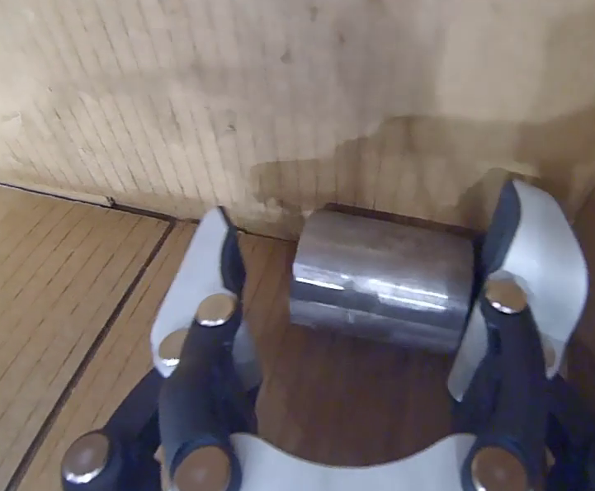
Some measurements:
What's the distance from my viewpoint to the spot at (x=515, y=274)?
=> About 3.5 in
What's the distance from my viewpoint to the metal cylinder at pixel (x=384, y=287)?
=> About 5.5 in
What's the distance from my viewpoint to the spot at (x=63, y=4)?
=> About 4.9 in
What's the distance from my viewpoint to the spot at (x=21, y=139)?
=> About 7.2 in
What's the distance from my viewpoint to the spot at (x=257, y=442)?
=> About 2.7 in
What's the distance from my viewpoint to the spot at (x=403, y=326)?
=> About 5.6 in
